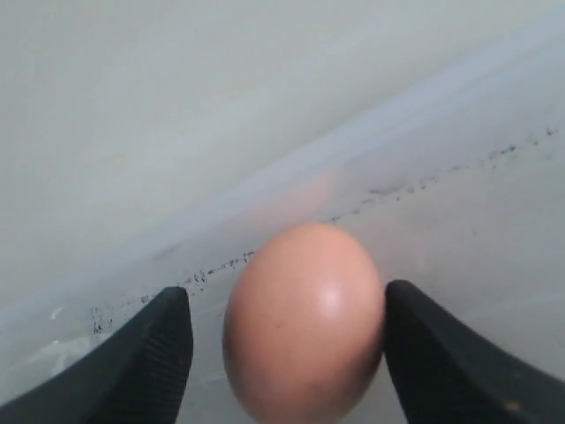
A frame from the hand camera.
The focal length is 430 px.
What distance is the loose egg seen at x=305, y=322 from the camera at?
10.3 cm
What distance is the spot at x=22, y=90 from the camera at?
24.2 cm
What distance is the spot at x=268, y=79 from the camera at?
16.1 cm
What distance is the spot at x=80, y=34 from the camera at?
21.7 cm
